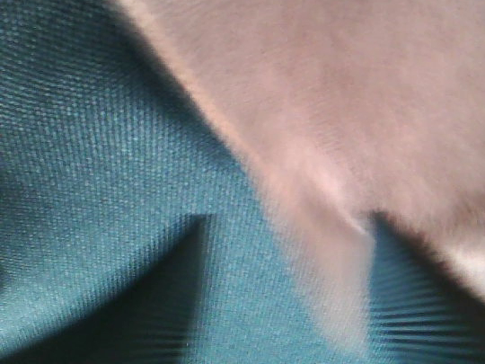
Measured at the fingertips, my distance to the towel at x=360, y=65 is 2 in.
